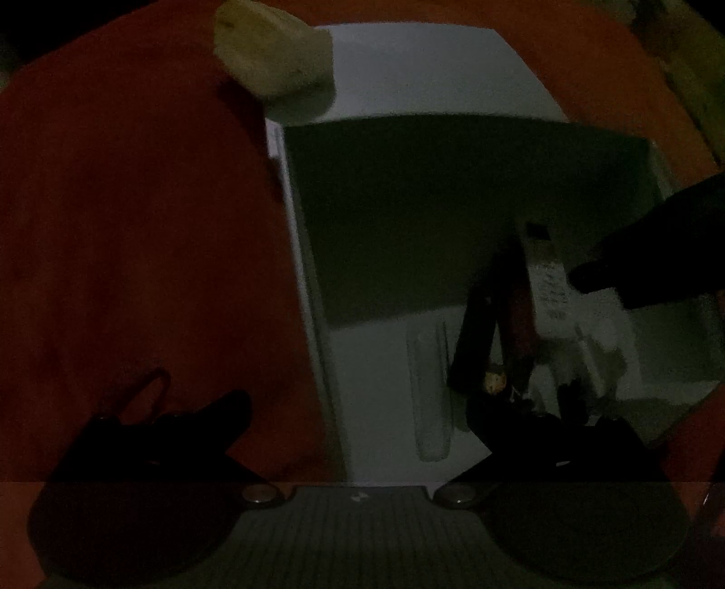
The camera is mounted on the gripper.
From the lens, the spot at (337, 274) is about 28.6cm away.
The distance from the camera to the spot at (570, 241) comes out to 30.0cm.
Subtracting the depth of the spot at (314, 145) from that of the spot at (431, 274) gives 9.0cm.
The distance of the spot at (432, 259) from the spot at (615, 190) is about 22.2cm.
The spot at (432, 259) is at a depth of 29.2cm.
The distance from the camera to the spot at (615, 190) is 26.3cm.
The straight-line distance between the spot at (431, 274) and the spot at (337, 274) is 8.1cm.
In camera coordinates, the spot at (190, 213) has a depth of 29.6cm.
